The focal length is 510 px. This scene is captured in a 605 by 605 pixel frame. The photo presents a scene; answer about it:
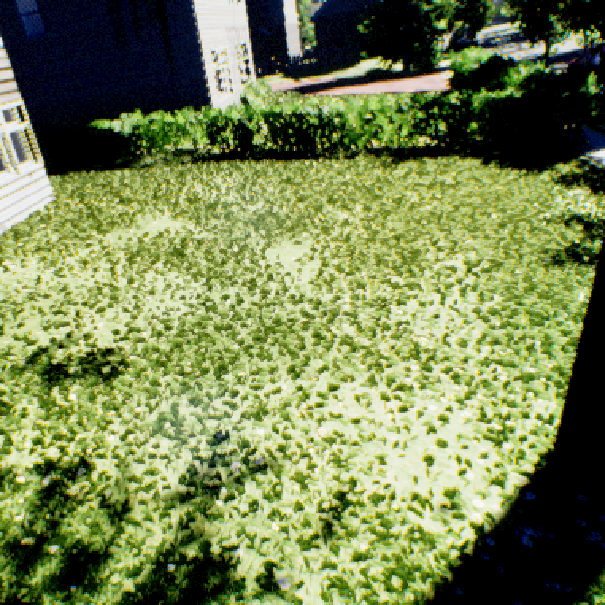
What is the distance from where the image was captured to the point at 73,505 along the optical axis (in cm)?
414

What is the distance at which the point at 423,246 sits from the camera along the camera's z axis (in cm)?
954

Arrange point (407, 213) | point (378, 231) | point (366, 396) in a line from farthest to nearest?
point (407, 213)
point (378, 231)
point (366, 396)

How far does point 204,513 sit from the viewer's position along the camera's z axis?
4228 mm

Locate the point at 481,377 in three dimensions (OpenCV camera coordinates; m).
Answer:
(2.02, 0.87, 6.24)

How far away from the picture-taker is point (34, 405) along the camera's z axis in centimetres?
541

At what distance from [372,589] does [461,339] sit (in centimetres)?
370

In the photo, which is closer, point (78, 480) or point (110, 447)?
point (78, 480)

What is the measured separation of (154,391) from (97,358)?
119 centimetres

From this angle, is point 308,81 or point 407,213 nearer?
point 407,213

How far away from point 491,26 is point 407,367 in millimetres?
86693

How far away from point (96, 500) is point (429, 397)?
3587 millimetres

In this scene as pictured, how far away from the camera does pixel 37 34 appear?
18.9 metres

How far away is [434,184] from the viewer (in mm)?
13037

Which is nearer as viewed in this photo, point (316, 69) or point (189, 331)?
point (189, 331)

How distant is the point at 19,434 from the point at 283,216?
7161 mm

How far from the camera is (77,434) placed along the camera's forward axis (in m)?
5.01

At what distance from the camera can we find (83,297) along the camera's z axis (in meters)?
7.79

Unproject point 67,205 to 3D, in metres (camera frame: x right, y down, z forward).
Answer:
(-5.93, -2.45, 12.10)

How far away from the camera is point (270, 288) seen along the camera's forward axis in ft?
26.4

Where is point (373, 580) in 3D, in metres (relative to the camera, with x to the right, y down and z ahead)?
(0.51, 2.05, 3.85)

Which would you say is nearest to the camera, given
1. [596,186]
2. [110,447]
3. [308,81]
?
[110,447]

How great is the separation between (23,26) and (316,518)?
73.2ft
